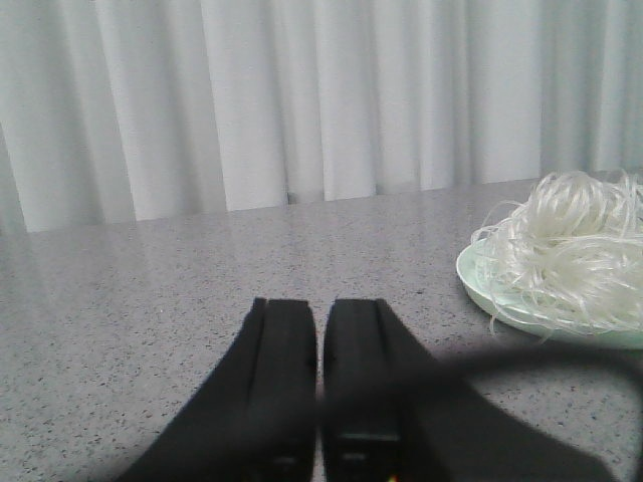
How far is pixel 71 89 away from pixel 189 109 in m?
0.163

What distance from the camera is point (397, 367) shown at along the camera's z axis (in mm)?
84

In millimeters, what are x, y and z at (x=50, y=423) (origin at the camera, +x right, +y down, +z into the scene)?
(-156, 118, 285)

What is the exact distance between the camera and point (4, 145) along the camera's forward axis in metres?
0.704

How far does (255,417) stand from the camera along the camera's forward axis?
7.2 centimetres

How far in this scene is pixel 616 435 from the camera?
0.755ft

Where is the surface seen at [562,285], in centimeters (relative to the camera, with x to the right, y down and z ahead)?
(14.6, 4.1, 30.2)

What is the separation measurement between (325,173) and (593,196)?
445mm

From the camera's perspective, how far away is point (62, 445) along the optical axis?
0.266 metres

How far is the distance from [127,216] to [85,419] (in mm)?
512

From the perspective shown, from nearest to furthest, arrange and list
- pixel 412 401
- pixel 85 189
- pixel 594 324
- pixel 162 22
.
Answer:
1. pixel 412 401
2. pixel 594 324
3. pixel 162 22
4. pixel 85 189

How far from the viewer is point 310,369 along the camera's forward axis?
0.087 metres

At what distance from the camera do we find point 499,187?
2.323 ft

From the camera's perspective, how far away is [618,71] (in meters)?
0.708

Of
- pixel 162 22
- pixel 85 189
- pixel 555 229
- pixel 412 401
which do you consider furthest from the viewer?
pixel 85 189

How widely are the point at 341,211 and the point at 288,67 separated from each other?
22.4 centimetres

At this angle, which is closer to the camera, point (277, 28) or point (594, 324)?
point (594, 324)

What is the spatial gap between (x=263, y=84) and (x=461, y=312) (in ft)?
1.536

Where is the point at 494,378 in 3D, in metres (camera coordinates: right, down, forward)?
(0.098, 0.091, 0.283)

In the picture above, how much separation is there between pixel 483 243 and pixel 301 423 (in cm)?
37.7

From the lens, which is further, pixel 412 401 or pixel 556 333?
pixel 556 333

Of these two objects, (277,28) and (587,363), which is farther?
(277,28)

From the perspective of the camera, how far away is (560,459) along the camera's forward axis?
62 millimetres
